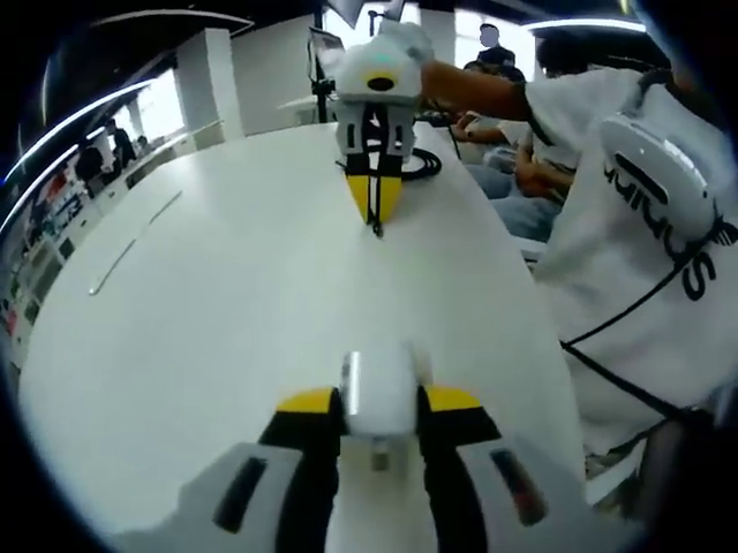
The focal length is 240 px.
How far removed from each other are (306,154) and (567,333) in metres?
0.539

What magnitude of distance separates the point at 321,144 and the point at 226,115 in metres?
4.474

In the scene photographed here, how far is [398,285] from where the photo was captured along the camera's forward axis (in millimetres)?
188

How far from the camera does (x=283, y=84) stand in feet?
11.362

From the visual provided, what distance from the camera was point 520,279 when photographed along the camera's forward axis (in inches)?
7.32

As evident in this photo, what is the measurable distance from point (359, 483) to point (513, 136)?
158.8cm

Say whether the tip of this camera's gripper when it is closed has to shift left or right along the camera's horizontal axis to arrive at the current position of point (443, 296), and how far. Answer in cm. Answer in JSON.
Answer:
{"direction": "right", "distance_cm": 5.5}

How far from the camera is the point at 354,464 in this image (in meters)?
0.100

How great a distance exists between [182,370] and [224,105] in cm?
488.0

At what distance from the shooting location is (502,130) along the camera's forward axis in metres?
1.100

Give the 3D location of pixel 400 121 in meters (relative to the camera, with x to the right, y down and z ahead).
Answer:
(0.027, -0.156, 0.209)

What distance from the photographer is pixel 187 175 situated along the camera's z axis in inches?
18.28

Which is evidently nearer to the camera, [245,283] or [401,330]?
[401,330]

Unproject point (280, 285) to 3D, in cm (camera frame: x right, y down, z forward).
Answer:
(-7.7, 0.7, 19.1)

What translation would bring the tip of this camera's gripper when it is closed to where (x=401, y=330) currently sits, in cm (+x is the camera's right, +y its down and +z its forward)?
(2.1, -1.4, 3.5)

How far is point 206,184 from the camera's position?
38.0 cm

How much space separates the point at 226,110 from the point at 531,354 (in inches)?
198.31

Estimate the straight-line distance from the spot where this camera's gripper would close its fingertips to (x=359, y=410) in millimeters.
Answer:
35

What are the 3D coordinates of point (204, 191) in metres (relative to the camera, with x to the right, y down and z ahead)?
(-0.319, -0.159, 0.356)

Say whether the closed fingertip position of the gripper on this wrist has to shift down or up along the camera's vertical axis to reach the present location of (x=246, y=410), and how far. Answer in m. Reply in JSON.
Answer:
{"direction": "down", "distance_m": 0.034}

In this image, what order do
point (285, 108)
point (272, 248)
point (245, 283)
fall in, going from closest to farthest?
point (245, 283), point (272, 248), point (285, 108)

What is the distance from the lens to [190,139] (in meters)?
2.032

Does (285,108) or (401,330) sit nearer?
(401,330)

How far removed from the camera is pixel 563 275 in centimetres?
30.6

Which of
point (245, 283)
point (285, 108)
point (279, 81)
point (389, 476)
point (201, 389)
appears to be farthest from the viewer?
point (279, 81)

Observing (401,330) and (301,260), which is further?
(301,260)

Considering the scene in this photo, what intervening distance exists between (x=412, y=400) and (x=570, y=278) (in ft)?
1.154
